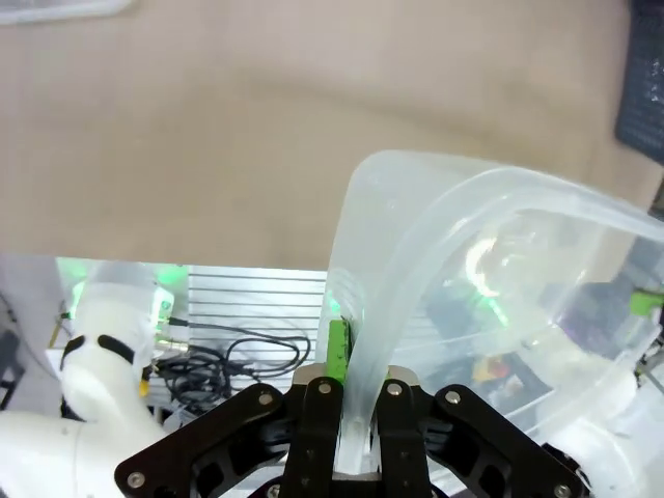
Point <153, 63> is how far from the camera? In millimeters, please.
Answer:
roughly 313 millimeters
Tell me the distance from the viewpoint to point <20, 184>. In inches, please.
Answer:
roughly 12.9 inches
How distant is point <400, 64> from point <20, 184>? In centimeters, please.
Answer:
roughly 46.1 centimeters
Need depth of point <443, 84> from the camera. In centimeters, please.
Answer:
roughly 39.7 centimeters
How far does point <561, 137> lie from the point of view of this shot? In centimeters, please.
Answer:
roughly 47.3 centimeters
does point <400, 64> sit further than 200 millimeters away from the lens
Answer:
yes
